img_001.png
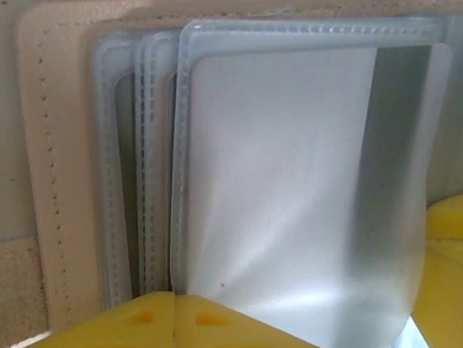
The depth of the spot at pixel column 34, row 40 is 7 cm.
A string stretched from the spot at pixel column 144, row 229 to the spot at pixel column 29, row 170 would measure 2 cm.
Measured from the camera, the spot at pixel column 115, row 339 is 7 cm away.
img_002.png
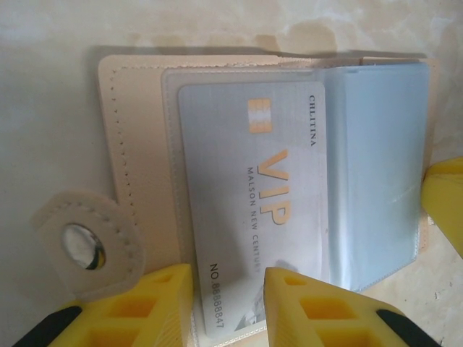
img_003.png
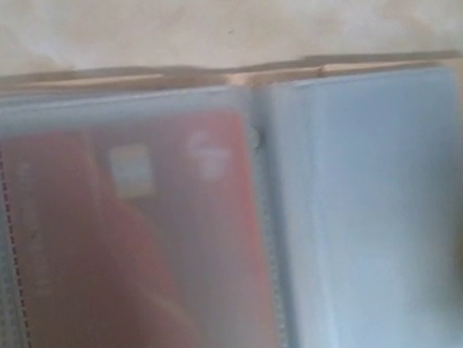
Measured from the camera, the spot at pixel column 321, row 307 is 13 cm away.
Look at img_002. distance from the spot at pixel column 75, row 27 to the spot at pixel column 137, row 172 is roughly 4 cm
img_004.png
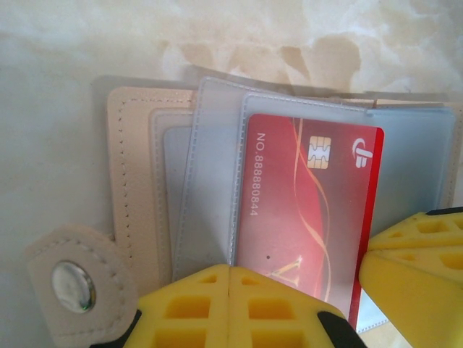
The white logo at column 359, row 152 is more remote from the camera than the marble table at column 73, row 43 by 3 cm.
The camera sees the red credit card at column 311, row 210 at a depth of 10 cm.
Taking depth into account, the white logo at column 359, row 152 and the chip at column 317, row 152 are 2 cm apart.
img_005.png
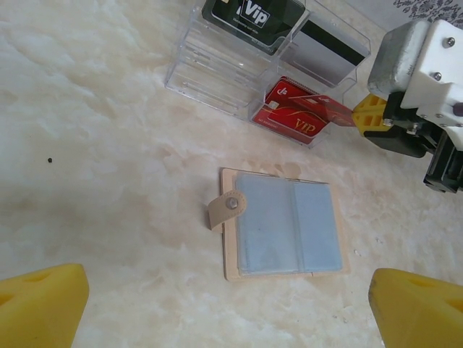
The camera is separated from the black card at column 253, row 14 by 27 cm.
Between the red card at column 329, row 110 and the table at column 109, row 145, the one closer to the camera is the table.
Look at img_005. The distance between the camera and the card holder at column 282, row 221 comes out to 29 cm.
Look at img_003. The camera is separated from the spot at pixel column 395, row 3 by 16 cm.
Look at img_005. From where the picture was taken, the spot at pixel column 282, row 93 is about 30 cm away.
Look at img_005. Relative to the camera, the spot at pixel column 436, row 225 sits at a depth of 46 cm.
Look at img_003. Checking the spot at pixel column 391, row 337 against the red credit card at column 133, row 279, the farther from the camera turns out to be the spot at pixel column 391, row 337.
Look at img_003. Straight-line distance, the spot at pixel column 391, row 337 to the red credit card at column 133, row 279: 7 cm.
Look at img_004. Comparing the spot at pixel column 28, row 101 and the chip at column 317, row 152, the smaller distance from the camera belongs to the spot at pixel column 28, row 101.
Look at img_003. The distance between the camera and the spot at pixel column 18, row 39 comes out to 11 cm.
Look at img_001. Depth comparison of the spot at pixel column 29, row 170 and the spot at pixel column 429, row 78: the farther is the spot at pixel column 429, row 78.
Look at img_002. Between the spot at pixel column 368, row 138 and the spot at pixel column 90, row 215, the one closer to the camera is the spot at pixel column 90, row 215.
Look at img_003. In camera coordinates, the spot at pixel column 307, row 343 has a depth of 13 cm.
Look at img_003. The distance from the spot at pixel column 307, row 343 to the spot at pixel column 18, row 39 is 10 cm.
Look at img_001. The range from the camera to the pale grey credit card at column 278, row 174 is 10 cm.
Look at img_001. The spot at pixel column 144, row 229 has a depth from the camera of 9 cm.
